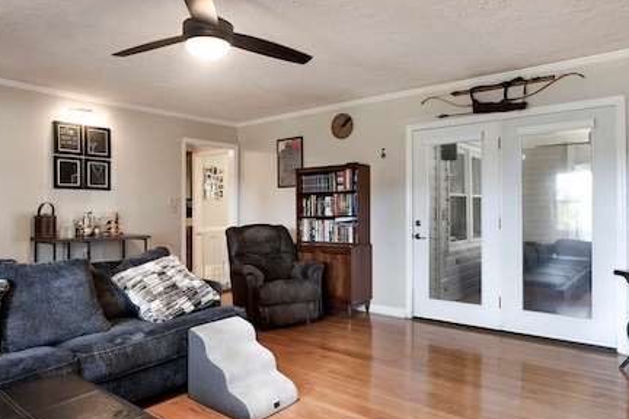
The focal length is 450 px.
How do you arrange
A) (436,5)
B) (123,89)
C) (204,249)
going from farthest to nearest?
(204,249) → (123,89) → (436,5)

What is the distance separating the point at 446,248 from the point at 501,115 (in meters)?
1.40

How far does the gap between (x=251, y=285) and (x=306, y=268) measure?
723 mm

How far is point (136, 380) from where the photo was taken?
8.44 ft

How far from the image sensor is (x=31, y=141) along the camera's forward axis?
434 centimetres

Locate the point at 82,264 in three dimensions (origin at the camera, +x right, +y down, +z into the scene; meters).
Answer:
(-1.49, 0.35, 2.80)

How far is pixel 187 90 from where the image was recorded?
462cm

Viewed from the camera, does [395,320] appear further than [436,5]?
Yes

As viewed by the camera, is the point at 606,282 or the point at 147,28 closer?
the point at 147,28

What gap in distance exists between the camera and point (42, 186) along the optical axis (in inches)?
175

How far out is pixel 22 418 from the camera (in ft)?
5.01

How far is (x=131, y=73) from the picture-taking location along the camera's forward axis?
3988 millimetres

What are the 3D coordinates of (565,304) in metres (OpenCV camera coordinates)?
(2.16, 0.82, 3.99)

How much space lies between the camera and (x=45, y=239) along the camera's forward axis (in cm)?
427

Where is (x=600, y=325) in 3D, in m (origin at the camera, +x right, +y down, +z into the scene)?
(2.35, 0.95, 3.83)

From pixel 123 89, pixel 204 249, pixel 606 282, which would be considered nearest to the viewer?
pixel 606 282

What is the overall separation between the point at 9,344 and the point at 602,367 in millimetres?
3922

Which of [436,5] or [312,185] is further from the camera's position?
[312,185]

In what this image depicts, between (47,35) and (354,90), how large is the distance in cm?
289

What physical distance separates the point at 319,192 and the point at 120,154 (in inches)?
93.1

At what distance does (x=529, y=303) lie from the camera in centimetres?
416

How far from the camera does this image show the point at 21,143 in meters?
4.26

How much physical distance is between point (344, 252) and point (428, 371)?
5.85 feet
